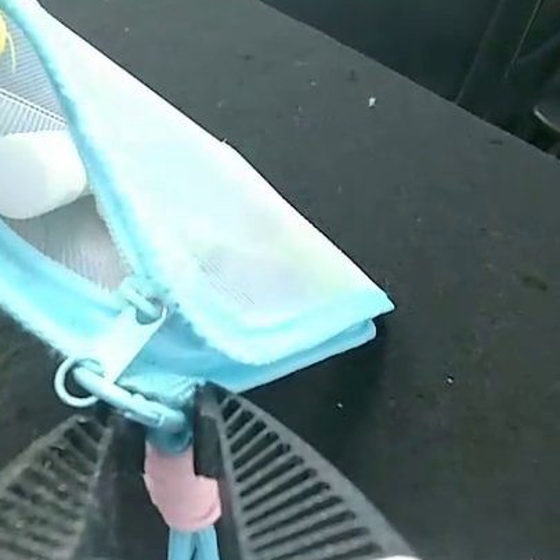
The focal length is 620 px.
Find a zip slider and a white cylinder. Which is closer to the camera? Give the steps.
Zip slider: pixel (138, 304), depth ≈ 13.4 cm
White cylinder: pixel (31, 176), depth ≈ 16.0 cm
Depths: 13.4 < 16.0
Answer: zip slider
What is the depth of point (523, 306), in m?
0.306
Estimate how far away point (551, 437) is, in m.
0.261
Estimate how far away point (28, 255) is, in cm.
14.1
